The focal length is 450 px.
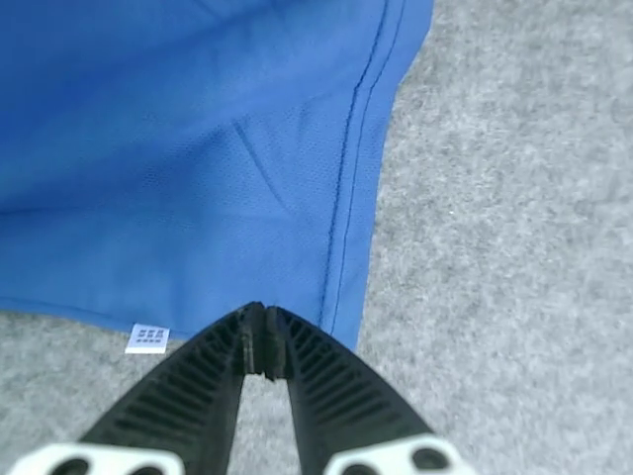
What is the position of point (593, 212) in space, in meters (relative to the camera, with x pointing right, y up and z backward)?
(0.114, 0.008, -0.181)

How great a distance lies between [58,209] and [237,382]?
11.8 cm

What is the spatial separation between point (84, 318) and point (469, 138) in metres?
0.171

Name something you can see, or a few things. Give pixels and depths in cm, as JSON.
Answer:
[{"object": "small white label", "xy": [146, 339], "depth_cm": 18.7}, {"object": "stitched hem", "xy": [341, 238], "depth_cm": 18.2}]

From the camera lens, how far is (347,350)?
0.341 feet

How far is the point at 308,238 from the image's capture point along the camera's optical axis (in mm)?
182

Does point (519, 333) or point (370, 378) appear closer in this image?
point (370, 378)

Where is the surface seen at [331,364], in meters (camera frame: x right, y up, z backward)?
(0.005, -0.030, -0.100)

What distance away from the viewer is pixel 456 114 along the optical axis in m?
0.175

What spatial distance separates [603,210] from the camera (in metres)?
0.181

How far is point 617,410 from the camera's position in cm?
19.4

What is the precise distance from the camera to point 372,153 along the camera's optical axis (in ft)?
0.580

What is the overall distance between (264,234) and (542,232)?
4.42 inches

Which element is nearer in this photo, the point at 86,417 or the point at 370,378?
the point at 370,378

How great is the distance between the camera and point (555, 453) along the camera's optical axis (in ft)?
0.648

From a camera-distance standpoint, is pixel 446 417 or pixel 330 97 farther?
pixel 446 417

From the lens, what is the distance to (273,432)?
0.196 metres
